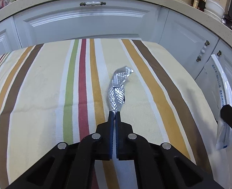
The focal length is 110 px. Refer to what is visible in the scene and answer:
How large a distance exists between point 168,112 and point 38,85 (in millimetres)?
211

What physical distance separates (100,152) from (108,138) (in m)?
0.017

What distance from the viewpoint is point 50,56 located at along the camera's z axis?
201mm

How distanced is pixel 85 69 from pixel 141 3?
527 millimetres

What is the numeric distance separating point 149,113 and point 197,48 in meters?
0.474

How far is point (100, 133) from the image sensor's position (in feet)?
0.293

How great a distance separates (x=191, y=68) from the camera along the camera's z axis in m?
0.449

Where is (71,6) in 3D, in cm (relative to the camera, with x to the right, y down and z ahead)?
(-19.5, -38.0, 33.0)

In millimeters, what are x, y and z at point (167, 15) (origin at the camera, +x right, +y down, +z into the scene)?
(302, -454, 457)

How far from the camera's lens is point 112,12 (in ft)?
1.408

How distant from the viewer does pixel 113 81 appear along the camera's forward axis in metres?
0.155

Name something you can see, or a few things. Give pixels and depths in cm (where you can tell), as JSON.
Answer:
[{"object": "striped tablecloth", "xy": [35, 89], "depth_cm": 14.4}, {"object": "pouch", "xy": [220, 101]}, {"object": "crumpled silver foil wrapper", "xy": [118, 87], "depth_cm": 14.9}]

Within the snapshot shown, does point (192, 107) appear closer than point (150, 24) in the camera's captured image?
Yes

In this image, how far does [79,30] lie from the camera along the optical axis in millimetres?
442

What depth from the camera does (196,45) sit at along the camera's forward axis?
0.377 meters

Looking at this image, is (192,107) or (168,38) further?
(168,38)

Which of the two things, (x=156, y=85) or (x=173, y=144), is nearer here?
(x=173, y=144)

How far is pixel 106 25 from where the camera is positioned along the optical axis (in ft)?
1.543
